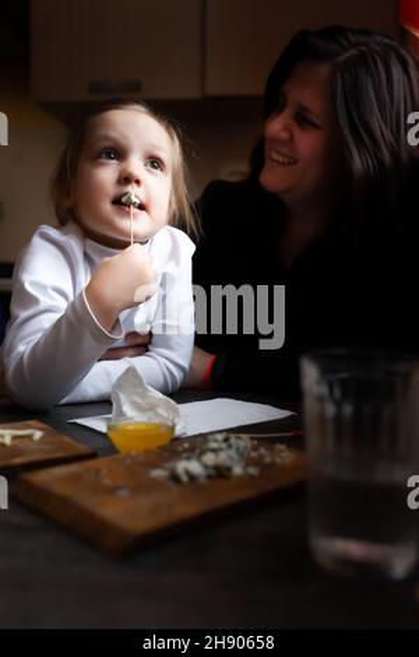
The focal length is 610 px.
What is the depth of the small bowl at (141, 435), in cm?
71.3
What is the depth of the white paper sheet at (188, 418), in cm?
91.7
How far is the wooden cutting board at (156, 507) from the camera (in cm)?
52.0
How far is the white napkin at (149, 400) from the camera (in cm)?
82.1
